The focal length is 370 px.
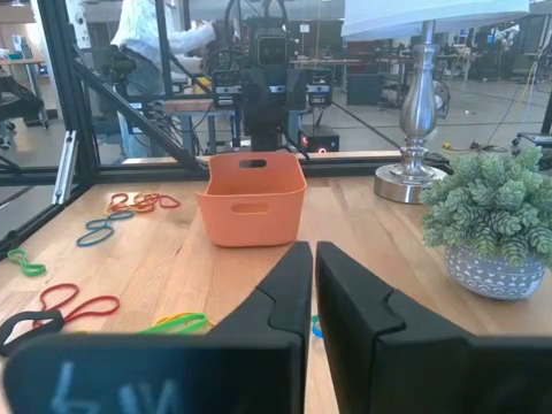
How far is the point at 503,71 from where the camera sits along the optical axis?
441.5cm

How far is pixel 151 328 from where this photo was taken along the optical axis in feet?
1.157

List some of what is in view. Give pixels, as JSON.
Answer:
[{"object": "person", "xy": [153, 52]}]

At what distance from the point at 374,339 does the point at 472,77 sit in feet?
17.600

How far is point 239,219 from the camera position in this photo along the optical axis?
0.463m

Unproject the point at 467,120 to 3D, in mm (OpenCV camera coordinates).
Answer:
(2306, -1045, 4485)

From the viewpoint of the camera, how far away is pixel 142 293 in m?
0.406

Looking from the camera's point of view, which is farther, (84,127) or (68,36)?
(84,127)

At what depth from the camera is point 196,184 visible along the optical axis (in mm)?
737

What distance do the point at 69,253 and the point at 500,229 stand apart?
1.639ft

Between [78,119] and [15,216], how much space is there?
209mm

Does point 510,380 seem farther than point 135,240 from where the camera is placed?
No

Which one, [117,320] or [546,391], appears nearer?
[546,391]

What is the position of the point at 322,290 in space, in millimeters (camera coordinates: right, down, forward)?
(12, 21, 94)

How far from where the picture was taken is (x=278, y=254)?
1.580 feet

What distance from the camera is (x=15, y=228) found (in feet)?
1.913

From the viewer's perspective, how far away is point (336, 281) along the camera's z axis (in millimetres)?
82

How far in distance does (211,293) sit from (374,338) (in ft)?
1.185
